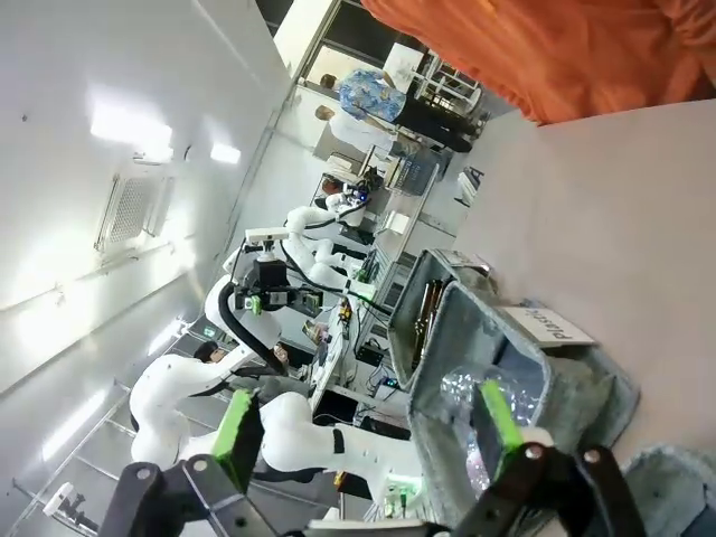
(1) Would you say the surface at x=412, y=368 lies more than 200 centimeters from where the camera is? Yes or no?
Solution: no
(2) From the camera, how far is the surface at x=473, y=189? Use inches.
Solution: about 112.5 inches
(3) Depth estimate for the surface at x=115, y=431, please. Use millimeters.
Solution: about 2892 millimeters
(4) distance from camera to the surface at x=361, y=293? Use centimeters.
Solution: about 230.8 centimeters
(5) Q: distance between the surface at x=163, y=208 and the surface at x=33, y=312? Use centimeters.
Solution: about 147.6 centimeters
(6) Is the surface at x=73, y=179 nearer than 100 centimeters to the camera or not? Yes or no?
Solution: no
